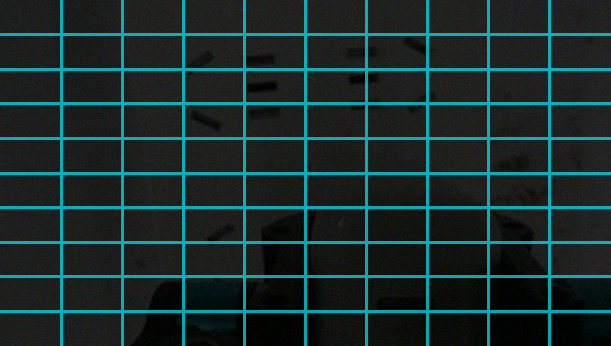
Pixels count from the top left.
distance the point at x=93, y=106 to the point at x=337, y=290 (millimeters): 108
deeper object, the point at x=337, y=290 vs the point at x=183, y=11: point at x=183, y=11
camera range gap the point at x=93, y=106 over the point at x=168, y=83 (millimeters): 27
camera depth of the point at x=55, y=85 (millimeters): 163
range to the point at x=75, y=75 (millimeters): 163
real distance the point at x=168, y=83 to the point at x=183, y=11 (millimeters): 17
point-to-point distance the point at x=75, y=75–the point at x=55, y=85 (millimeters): 6
